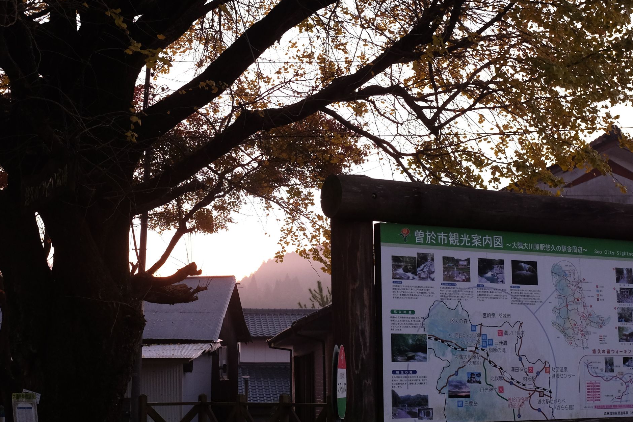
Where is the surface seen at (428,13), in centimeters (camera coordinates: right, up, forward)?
(126, 224, 948)

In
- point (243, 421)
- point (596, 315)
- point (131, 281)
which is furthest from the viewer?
point (243, 421)

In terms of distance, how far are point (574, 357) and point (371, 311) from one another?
209cm

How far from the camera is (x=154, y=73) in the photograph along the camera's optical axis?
513 inches

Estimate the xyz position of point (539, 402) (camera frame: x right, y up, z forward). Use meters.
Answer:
(1.83, -1.57, 6.75)

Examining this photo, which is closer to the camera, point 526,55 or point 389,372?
point 389,372

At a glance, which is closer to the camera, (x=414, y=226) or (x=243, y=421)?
(x=414, y=226)

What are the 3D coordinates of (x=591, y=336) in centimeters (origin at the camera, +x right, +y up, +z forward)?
(236, -109, 716)

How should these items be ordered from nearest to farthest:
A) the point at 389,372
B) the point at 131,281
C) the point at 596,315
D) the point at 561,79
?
the point at 389,372, the point at 596,315, the point at 561,79, the point at 131,281

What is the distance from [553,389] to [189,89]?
19.2 ft

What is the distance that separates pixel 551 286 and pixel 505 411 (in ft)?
3.87

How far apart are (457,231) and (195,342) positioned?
18045 mm

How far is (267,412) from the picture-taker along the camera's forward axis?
3435 centimetres

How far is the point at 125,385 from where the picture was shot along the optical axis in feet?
34.1

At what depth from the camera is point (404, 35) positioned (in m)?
10.3

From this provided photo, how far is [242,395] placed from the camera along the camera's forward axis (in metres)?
14.2

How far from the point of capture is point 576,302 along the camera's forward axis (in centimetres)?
715

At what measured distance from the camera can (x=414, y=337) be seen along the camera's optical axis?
6.17 metres

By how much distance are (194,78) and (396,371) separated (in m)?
5.74

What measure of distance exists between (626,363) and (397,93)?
5.01m

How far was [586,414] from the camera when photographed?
699 cm

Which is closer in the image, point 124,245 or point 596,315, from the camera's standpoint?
point 596,315

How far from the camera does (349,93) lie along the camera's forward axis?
10.5 metres
